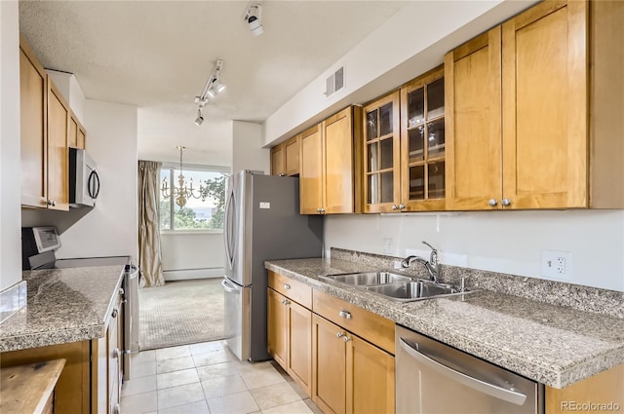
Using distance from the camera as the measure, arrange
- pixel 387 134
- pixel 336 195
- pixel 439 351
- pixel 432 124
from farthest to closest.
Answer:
pixel 336 195
pixel 387 134
pixel 432 124
pixel 439 351

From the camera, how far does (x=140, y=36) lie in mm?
2133

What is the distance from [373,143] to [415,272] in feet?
3.13

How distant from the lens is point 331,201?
2.78m

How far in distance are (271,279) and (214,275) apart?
4.61 m

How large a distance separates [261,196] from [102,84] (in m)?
1.62

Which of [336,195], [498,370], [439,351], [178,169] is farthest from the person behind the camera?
[178,169]

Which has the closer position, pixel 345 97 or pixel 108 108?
pixel 345 97

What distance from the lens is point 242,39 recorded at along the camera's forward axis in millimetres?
2178

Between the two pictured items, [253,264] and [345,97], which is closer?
[345,97]

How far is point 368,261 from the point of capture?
2793mm

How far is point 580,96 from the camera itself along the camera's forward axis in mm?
1202

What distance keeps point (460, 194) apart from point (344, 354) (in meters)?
1.09

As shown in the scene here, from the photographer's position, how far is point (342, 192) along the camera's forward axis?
2635mm

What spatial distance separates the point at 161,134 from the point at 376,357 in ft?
13.7

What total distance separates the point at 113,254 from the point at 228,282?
111 cm

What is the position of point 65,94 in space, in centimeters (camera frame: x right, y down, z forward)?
(-192, -87, 264)

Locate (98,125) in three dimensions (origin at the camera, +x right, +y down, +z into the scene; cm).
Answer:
(-205, -79, 326)

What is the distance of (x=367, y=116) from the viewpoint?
8.29ft

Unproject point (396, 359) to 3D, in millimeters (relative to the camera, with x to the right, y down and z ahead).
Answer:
(382, 694, 1538)

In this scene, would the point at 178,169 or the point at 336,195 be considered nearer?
the point at 336,195

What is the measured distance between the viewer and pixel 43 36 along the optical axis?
2113 mm

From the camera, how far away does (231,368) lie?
2943 millimetres
